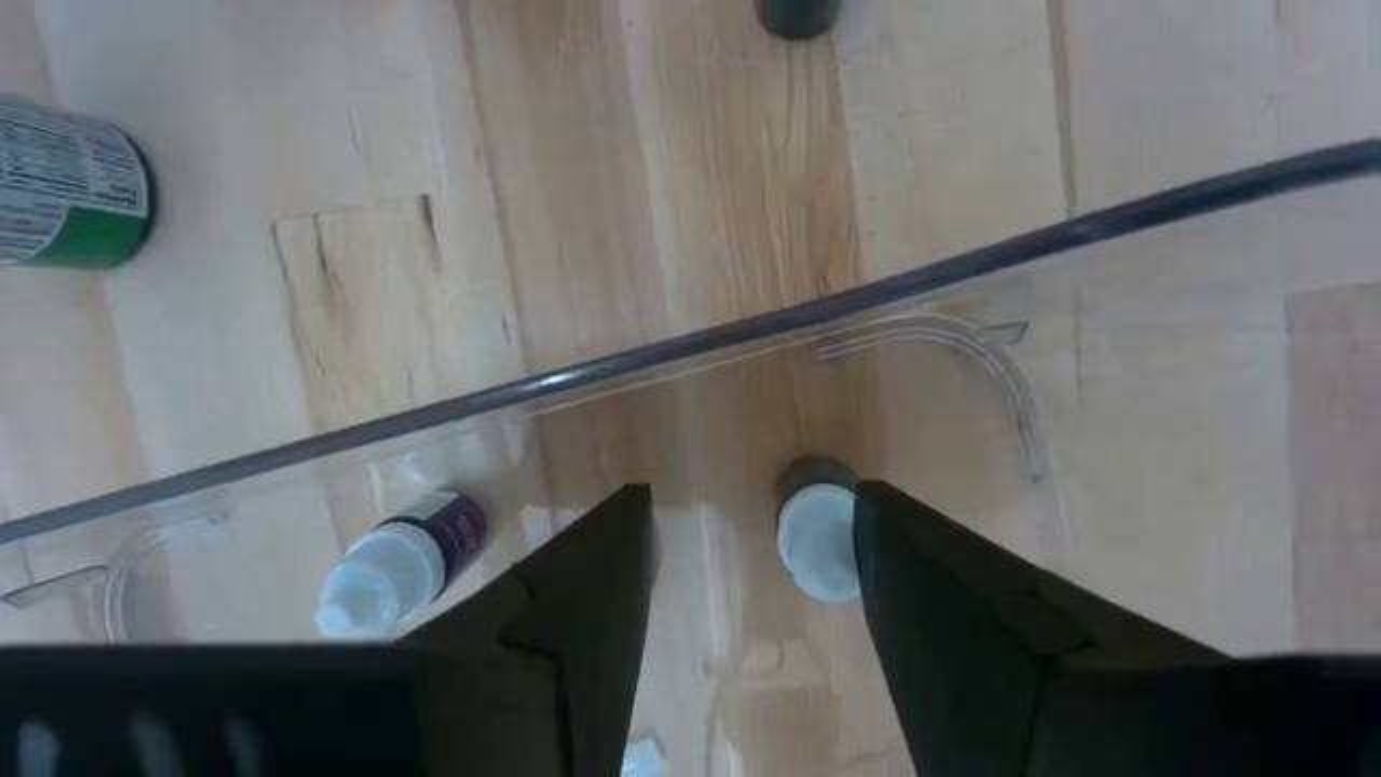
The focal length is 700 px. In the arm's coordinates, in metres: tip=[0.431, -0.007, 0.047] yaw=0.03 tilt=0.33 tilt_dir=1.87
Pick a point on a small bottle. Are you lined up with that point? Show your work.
Small bottle: pixel (395, 570)
Spot straight below the gripper: (761, 472)
Offset right in the picture ≈ -0.066 m
Offset up in the picture ≈ -0.013 m
Picture right, in the arm's axes = (cos(yaw), sin(yaw)) = (cos(0.03), sin(0.03)) = (1.000, 0.030)
Picture up, in the arm's axes = (-sin(yaw), cos(yaw)) = (-0.030, 1.000)
Move = offset right × picture right + offset up × picture up = -0.066 × (1.000, 0.030) + (-0.013) × (-0.030, 1.000) = (-0.066, -0.015) m
Target = tip + move = (0.431, -0.007) + (-0.066, -0.015) = (0.365, -0.022) m
Length of the move = √((-0.066)² + (-0.015)²) = 0.068 m
Lined up (within 0.02 m)? 0.068 ≥ 0.02, so no
